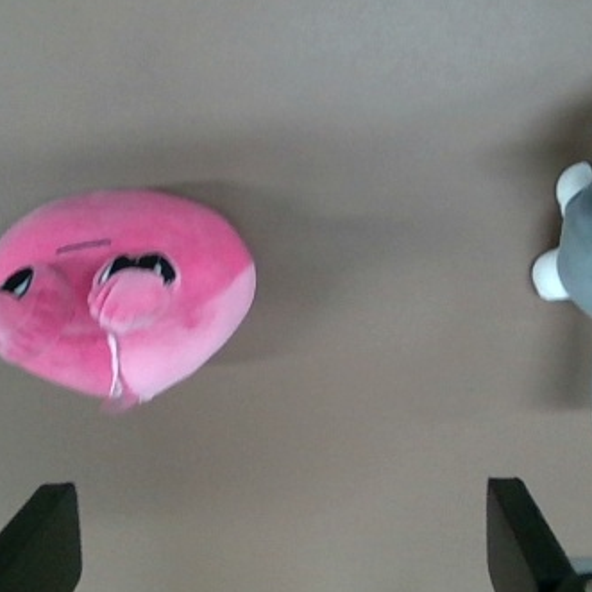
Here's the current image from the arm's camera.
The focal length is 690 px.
Operator: How much is the width of the pink plush toy? (Unit: cm)
Robot: 16.1
